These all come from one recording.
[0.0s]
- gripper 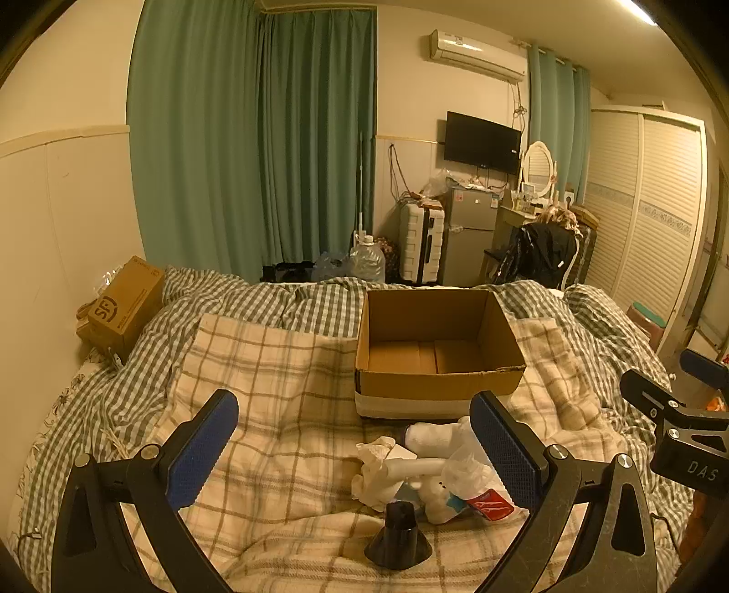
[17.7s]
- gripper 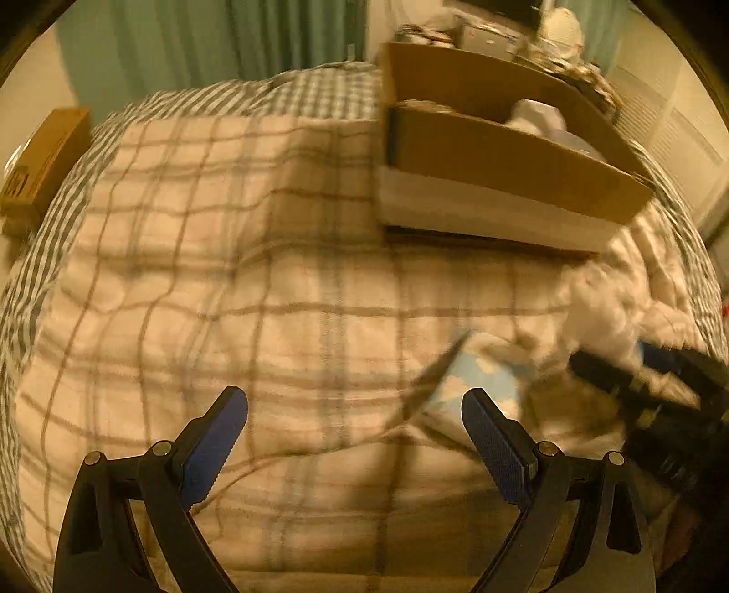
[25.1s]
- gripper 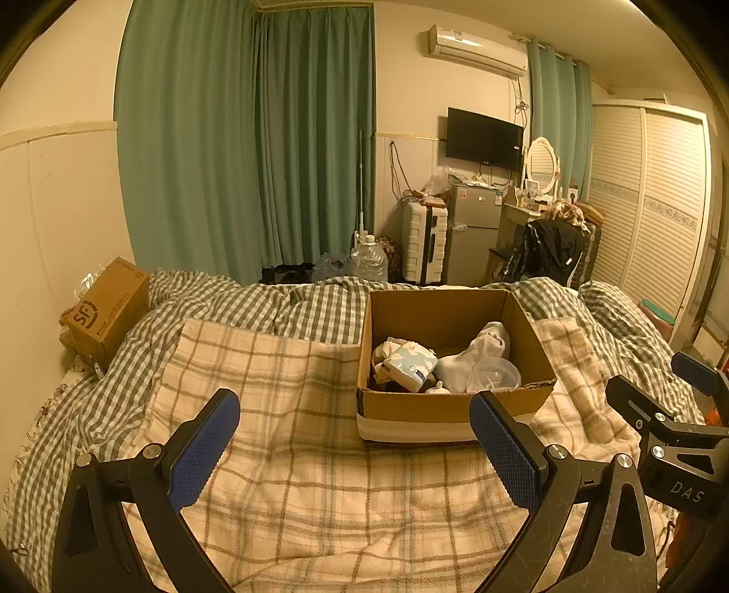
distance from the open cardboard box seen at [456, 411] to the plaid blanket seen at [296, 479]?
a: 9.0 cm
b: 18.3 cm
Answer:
b
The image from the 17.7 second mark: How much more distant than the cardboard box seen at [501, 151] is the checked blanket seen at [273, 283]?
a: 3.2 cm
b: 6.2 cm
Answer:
b
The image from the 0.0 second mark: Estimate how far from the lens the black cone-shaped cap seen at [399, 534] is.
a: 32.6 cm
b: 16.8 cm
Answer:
b
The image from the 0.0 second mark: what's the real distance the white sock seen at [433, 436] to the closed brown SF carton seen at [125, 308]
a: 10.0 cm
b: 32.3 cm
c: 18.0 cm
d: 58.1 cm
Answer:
d
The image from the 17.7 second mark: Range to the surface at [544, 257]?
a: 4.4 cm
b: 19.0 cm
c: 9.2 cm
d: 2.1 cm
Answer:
b
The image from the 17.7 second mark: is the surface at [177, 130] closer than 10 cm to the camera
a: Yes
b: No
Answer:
b
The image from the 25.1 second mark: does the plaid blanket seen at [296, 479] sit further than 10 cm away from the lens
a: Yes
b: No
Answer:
a
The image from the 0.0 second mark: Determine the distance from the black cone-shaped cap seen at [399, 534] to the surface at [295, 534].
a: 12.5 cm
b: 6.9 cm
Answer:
a
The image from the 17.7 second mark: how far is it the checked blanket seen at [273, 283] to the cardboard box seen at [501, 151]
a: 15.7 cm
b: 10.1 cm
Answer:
a
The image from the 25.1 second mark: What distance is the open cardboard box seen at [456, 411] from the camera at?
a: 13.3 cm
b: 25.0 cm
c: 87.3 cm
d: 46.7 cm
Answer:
b
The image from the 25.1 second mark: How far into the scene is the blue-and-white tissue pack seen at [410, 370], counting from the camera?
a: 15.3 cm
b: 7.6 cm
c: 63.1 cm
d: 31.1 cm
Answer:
d
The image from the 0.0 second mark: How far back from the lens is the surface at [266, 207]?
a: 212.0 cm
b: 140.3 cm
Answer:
a
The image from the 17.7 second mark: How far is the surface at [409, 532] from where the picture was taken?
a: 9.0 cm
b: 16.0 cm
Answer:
a
